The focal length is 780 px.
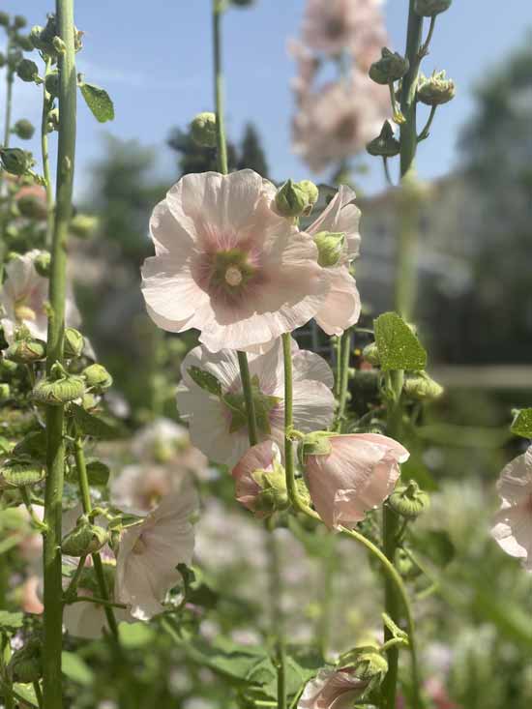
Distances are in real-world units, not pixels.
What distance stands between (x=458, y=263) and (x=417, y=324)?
12.3m

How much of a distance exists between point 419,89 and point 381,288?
0.84 m

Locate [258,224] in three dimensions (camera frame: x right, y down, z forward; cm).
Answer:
(0, -5, 30)

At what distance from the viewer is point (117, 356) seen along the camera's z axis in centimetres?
414

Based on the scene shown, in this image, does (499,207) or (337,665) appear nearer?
(337,665)

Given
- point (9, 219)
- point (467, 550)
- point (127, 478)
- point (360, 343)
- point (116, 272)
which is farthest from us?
point (116, 272)

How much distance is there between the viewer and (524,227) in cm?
1280

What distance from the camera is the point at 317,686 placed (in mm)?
327

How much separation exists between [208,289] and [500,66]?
1534cm

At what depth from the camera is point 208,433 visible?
36 cm

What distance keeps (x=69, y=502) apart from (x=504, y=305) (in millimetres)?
12730

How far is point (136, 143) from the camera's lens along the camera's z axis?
510 millimetres

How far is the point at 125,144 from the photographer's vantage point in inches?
20.0

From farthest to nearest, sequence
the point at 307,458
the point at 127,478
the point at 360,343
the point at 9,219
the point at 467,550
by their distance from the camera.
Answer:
the point at 467,550 → the point at 127,478 → the point at 9,219 → the point at 360,343 → the point at 307,458

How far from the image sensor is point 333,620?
2.89ft

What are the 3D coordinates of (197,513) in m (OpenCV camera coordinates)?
(-0.04, 0.09, 0.46)

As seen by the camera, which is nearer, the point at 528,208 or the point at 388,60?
the point at 388,60

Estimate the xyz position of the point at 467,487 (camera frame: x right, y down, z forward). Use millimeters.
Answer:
(428, 283, 1649)

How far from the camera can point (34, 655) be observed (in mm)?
331

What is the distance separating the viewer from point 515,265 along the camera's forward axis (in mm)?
12844

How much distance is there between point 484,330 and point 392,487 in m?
12.0

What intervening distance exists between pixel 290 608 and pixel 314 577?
14 centimetres

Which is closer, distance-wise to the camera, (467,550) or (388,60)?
(388,60)
